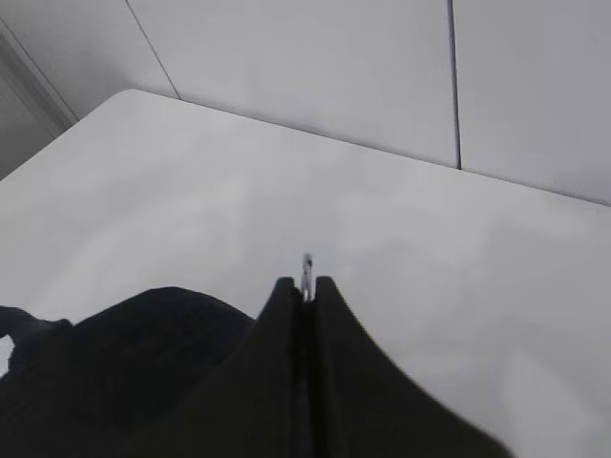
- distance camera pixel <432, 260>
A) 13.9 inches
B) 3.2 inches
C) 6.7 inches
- A
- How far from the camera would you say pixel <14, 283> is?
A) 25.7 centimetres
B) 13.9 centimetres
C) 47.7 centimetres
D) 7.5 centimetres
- C
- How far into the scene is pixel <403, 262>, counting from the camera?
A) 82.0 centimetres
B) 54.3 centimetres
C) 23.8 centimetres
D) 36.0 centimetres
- D
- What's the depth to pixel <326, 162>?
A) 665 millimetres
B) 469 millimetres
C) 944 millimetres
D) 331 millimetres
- B
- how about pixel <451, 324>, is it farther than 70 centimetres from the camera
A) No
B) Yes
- A
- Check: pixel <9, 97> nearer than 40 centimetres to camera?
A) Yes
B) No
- B
